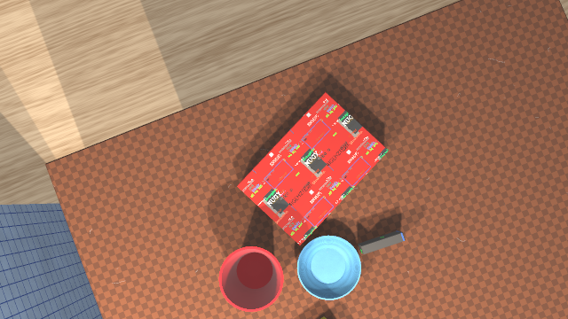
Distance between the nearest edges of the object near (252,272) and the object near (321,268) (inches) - 1 inch
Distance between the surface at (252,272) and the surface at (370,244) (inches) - 7 inches
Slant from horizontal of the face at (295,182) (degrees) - 0 deg
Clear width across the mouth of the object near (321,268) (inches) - 3 inches
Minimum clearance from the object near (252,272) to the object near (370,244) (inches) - 5 inches
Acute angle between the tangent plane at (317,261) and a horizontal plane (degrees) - 1 deg
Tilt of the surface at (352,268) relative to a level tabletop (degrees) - 45 deg
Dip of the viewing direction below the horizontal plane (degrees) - 86 deg
